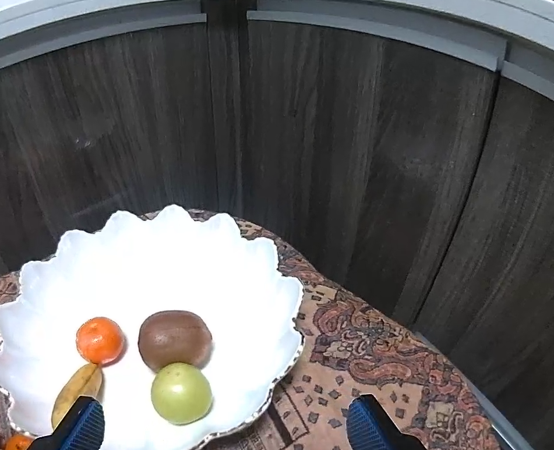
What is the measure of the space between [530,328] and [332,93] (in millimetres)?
322

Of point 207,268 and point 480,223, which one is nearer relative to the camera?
point 480,223

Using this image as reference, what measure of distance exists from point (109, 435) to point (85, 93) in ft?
1.34

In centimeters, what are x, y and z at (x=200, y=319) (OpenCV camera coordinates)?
(-6.5, 8.0, 29.4)

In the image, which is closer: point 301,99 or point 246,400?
point 246,400

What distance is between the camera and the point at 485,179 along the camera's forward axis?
285 mm

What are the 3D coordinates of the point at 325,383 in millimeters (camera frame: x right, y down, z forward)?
(47, 140, 298)

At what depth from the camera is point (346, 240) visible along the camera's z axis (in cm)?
46.6

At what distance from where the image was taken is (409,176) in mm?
353

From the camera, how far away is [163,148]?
526 millimetres

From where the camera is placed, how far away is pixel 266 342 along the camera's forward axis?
0.981 feet

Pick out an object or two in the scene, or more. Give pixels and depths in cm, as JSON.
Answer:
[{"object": "paisley-clothed worktop", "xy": [366, 342], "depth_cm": 32.9}]

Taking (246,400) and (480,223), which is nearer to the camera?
(246,400)

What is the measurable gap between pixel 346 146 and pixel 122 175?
1.054 ft

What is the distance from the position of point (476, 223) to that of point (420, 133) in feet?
0.33

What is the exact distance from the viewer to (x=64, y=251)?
34.1cm

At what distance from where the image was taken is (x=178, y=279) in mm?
372

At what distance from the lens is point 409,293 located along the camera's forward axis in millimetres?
400
